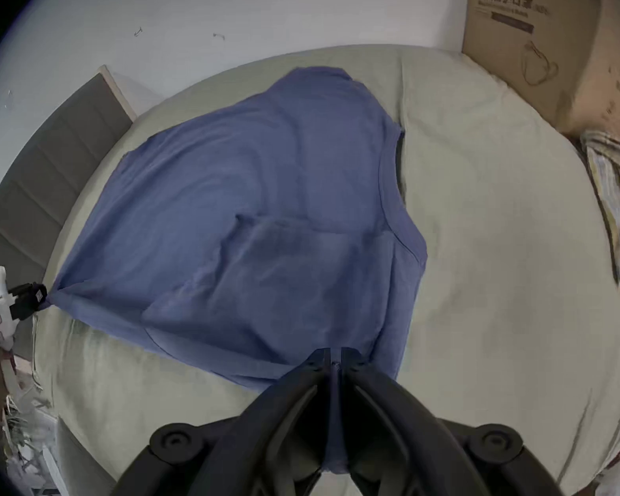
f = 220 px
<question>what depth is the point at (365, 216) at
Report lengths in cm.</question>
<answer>Roughly 19.0 cm from the viewpoint.</answer>
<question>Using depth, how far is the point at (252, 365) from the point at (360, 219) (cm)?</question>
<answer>Approximately 14.4 cm.</answer>
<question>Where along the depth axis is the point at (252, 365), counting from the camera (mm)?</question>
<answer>137 mm or so.</answer>
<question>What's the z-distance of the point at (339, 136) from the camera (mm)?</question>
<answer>The camera is 247 mm from the point at (339, 136).</answer>
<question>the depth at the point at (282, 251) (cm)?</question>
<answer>About 18.6 cm.</answer>
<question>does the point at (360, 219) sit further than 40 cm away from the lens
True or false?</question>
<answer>false</answer>
